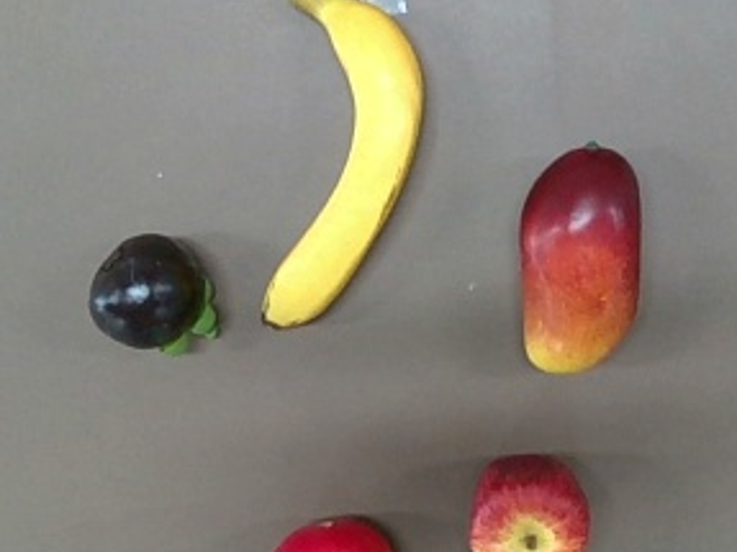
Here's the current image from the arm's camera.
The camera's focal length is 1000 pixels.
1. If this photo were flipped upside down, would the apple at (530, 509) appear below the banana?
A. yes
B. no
B
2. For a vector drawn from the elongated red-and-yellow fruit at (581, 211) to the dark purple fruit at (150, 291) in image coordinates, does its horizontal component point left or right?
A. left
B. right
A
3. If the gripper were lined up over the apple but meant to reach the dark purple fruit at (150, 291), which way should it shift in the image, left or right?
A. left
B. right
A
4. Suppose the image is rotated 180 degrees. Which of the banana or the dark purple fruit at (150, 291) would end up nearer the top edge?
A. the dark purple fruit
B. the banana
A
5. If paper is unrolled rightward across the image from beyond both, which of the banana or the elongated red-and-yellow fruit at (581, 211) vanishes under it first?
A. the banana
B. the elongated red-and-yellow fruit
A
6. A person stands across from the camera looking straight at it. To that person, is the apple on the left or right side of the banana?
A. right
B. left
B
